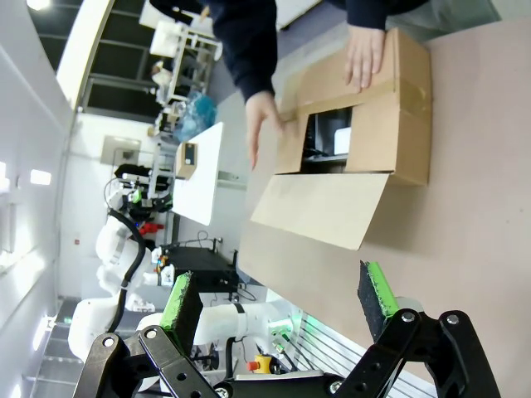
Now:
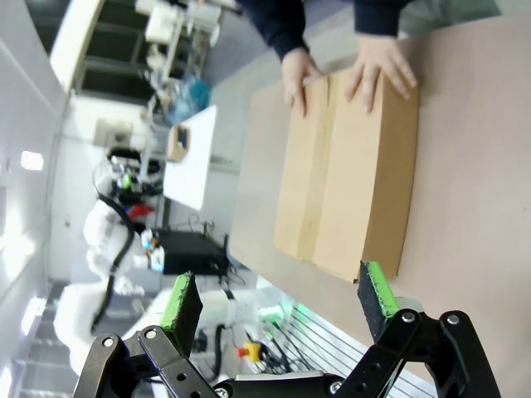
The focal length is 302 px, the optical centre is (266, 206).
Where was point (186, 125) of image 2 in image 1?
[193, 142]
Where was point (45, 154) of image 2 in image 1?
[53, 172]
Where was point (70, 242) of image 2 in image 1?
[79, 259]
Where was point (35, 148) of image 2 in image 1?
[43, 166]
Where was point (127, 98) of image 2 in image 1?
[134, 115]
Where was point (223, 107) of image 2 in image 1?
[229, 123]
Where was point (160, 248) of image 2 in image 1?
[170, 265]
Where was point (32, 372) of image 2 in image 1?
[43, 389]
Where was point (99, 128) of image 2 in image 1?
[107, 146]
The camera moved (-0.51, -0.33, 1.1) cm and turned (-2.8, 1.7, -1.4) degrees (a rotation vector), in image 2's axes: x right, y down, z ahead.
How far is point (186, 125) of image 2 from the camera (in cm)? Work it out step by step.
In image 1: (193, 142)
Lens distortion: small
With the camera's turn undone = (193, 142) rotated by (2.8, -1.7, 1.4) degrees = (184, 124)
Shift in x = 184 - 186 = -2 px, too small to triangulate
Estimated depth: about 202.2 cm
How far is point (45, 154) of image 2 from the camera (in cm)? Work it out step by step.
In image 1: (53, 172)
Lens distortion: too large to triangulate
Estimated depth: about 367.5 cm
